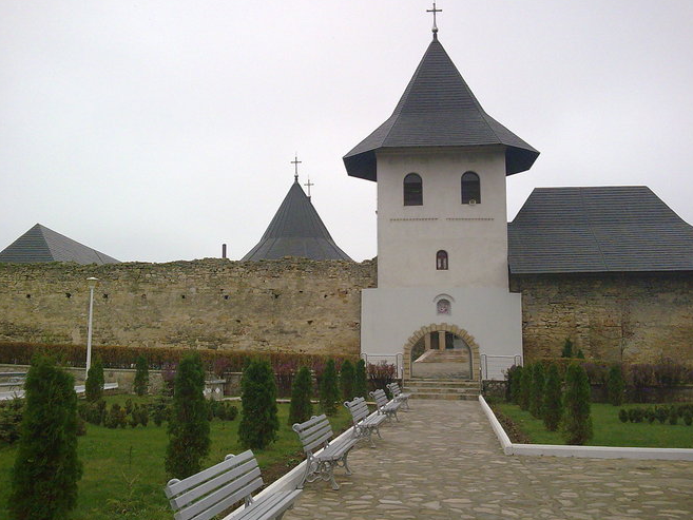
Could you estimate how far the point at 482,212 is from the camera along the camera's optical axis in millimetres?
20377

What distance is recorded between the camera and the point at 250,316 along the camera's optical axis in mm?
21338

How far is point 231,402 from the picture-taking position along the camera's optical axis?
48.0 feet

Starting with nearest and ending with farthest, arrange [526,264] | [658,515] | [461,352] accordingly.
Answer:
[658,515] < [526,264] < [461,352]

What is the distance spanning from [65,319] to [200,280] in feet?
15.2

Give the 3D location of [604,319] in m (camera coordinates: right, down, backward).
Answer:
(7.70, 1.76, -19.84)

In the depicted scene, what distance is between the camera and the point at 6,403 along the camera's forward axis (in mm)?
9774

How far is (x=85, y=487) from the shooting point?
6202 millimetres

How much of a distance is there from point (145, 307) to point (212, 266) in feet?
8.44

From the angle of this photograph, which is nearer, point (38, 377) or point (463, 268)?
point (38, 377)

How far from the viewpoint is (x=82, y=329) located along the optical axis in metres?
21.8

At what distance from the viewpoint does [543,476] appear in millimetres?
7265

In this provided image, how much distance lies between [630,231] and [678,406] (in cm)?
867

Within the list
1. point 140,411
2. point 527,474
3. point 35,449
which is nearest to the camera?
point 35,449

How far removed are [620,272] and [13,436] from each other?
16789 millimetres

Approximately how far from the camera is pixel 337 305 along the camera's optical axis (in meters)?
21.1

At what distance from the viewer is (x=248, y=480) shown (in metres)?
4.95

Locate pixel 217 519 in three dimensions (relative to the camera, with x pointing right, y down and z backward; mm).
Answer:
(-1034, 2086, -5364)

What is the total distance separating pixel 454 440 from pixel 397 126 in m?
13.1

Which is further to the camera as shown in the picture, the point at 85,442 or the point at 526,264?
the point at 526,264

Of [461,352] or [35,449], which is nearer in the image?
[35,449]

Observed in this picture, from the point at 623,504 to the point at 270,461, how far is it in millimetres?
3833

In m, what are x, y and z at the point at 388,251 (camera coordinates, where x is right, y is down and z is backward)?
(1.30, -0.26, -20.54)
